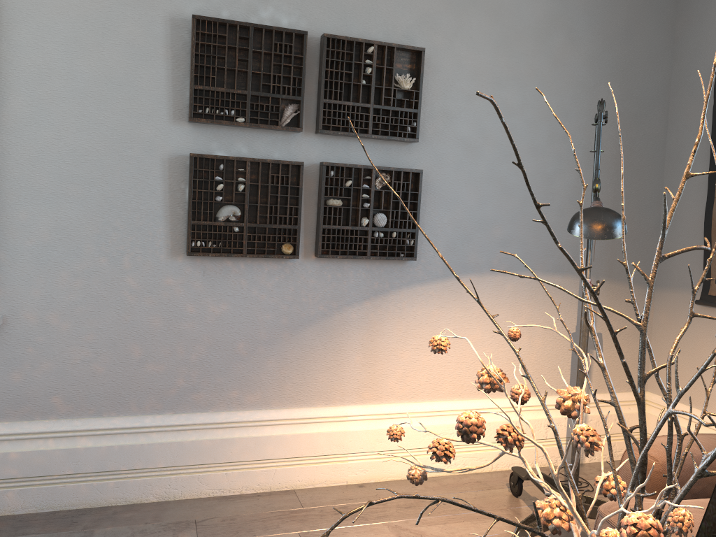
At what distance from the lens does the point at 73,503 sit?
2.47 metres

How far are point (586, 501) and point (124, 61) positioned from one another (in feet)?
8.09

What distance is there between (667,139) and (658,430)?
3.12 meters

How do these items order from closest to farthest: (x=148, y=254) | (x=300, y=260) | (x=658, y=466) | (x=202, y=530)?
(x=658, y=466) → (x=202, y=530) → (x=148, y=254) → (x=300, y=260)

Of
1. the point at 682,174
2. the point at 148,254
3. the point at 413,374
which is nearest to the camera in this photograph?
the point at 148,254

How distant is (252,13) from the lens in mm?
2589

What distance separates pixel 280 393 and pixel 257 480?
0.38 metres

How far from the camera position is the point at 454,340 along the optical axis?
3.00 metres

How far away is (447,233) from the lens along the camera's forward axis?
294 cm

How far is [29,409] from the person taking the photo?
7.99 ft

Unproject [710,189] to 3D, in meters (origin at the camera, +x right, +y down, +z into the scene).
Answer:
(1.70, -0.36, 2.99)

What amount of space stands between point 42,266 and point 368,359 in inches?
55.9

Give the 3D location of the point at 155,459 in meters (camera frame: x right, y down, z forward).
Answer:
(-0.84, 0.80, 2.56)

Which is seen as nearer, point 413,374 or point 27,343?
point 27,343

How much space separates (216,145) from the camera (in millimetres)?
2585

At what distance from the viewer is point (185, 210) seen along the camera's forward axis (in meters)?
2.57

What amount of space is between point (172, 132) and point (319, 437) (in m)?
1.46

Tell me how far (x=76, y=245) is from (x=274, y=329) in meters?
0.87

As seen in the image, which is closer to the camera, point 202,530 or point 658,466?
point 658,466

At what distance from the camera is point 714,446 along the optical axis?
195 centimetres

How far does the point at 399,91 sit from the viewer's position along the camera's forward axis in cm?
280

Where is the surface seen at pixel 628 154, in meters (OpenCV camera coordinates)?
(1.41, -0.58, 3.23)
